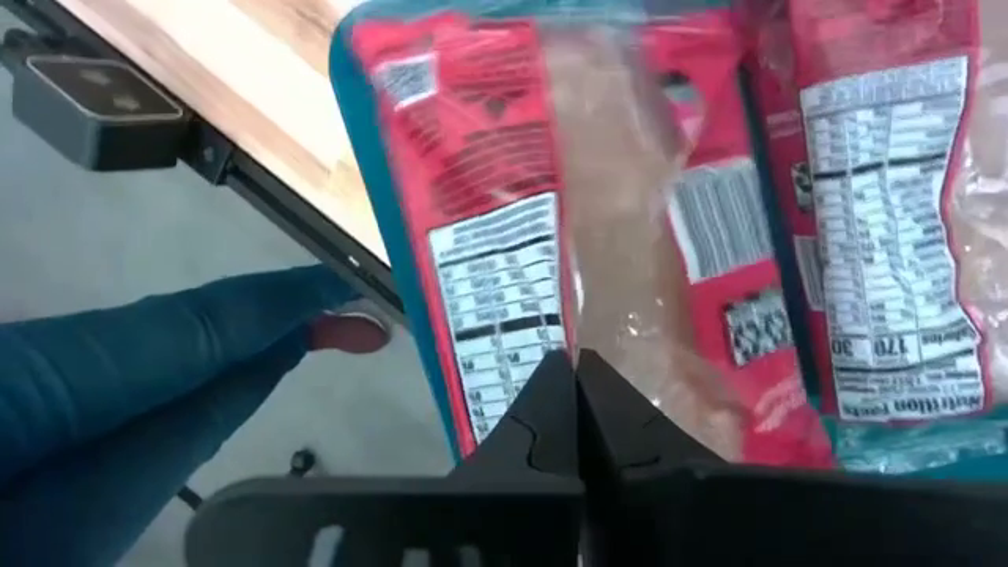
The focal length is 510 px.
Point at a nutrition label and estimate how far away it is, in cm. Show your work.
Location: (884, 115)
Edge pixels: (882, 71), (917, 417)
Apparent size = √((917 - 882)² + (417 - 71)²) = 348 px
Actual size ≈ 10.1 cm
Distance from the camera = focal length × actual size / apparent size = 510 × 10.1 / 348 = 14.8 cm
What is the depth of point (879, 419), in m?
0.16
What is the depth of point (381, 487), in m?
0.04
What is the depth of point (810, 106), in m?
0.14
